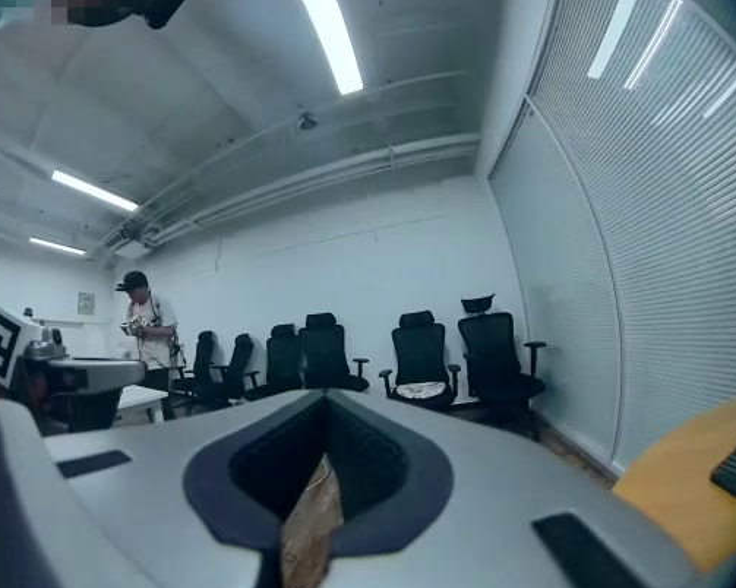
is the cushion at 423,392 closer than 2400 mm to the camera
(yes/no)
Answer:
Yes.
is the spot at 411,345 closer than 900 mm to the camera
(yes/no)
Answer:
No.
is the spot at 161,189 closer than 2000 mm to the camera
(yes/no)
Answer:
No.
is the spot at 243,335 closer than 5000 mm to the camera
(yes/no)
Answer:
Yes.
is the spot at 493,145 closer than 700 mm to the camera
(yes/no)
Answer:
No.
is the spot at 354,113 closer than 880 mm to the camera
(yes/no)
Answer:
No.
